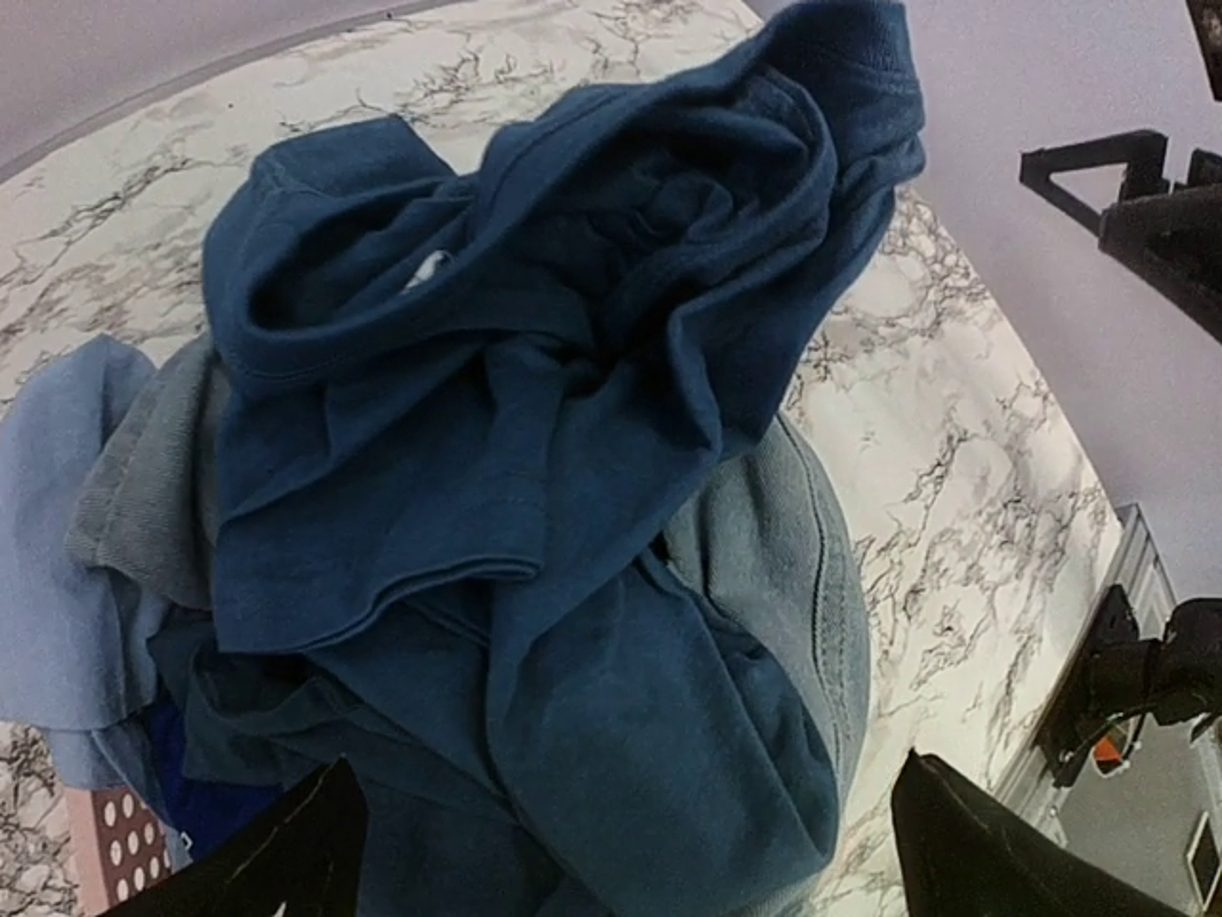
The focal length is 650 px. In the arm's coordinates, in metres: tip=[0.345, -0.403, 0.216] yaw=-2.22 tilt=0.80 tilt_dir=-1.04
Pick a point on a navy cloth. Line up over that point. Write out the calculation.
Navy cloth: at (493, 367)
Spot straight below the gripper: (570, 774)
Offset right in the picture ~ -0.016 m
Offset up in the picture ~ 0.092 m
Picture right, in the arm's axes = (cos(yaw), sin(yaw)) = (cos(-2.22), sin(-2.22)) = (-0.605, -0.797)
Picture up, in the arm's axes = (-sin(yaw), cos(yaw)) = (0.797, -0.605)
Move = offset right * picture right + offset up * picture up = -0.016 * (-0.605, -0.797) + 0.092 * (0.797, -0.605) = (0.083, -0.043) m
New position = tip + move = (0.345, -0.403) + (0.083, -0.043) = (0.428, -0.446) m
Distance to move = sqrt(0.083**2 + (-0.043)**2) = 0.093 m
Lined up already (within 0.02 m)? 0.093 >= 0.02, so no
